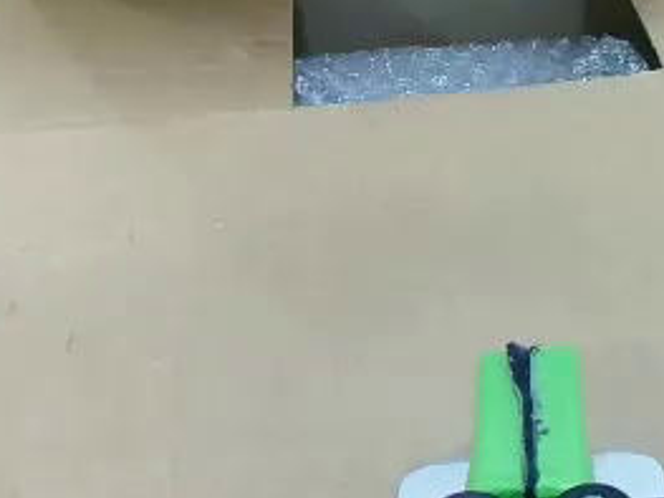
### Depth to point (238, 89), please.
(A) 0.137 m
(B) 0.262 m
(B) 0.262 m

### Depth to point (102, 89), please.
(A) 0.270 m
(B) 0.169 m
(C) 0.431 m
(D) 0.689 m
(A) 0.270 m

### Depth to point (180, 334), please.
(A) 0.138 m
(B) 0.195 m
(B) 0.195 m

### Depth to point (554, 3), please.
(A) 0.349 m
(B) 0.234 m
(A) 0.349 m

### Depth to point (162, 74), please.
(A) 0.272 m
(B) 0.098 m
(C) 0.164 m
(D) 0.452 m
(A) 0.272 m

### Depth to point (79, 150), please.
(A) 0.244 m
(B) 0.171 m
(A) 0.244 m

